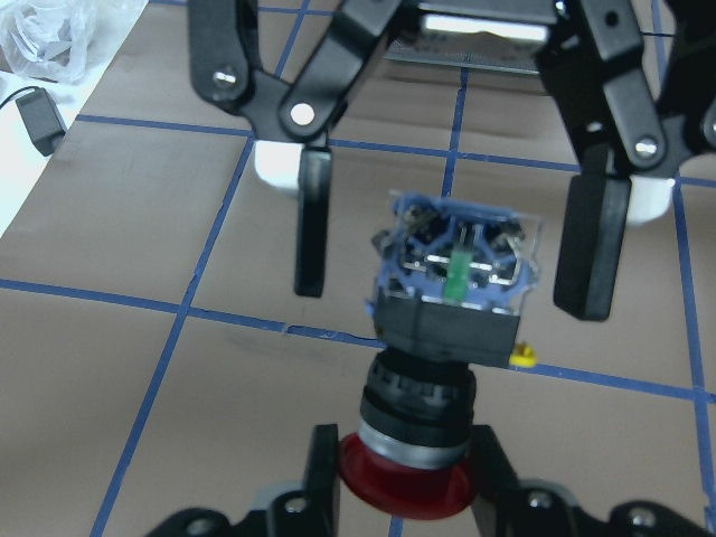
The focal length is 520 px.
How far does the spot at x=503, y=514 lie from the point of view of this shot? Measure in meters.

0.116m

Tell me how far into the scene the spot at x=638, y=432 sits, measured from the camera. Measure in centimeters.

43.4cm

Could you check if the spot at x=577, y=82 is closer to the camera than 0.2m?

yes

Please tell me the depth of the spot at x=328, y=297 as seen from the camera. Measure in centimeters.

51.2cm

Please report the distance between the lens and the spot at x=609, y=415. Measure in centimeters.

44.2cm

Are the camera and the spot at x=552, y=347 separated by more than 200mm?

yes

